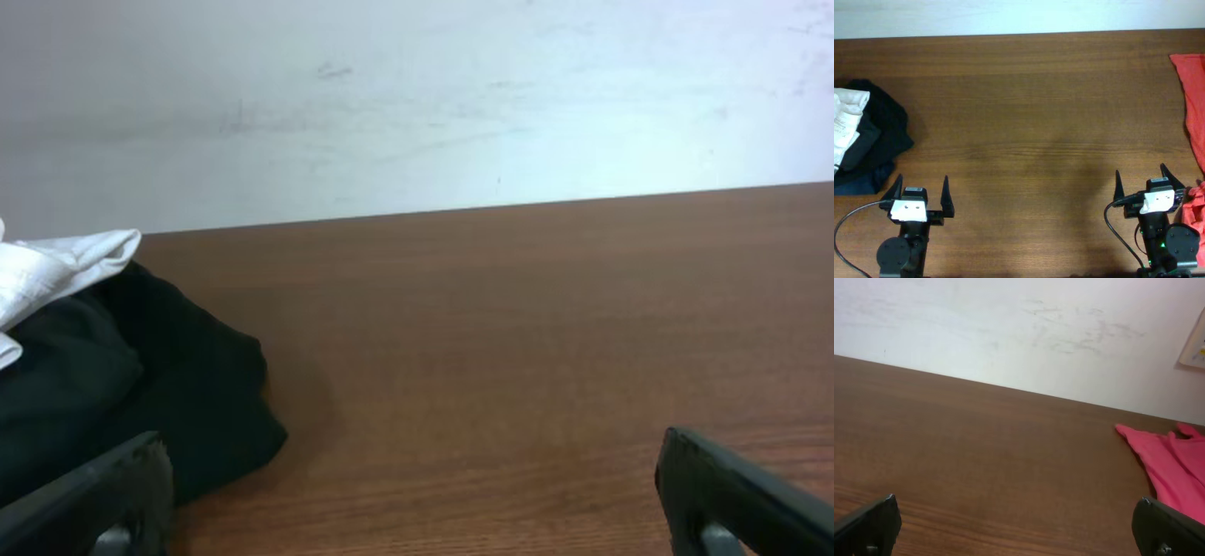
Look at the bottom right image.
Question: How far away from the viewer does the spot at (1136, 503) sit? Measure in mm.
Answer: 359

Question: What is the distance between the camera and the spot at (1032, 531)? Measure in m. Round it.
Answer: 0.29

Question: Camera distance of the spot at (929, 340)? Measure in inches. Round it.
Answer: 23

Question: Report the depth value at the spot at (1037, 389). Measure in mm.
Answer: 631

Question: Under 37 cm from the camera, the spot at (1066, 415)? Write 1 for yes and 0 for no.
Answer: 0

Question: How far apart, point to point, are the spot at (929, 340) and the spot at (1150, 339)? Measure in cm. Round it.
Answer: 51

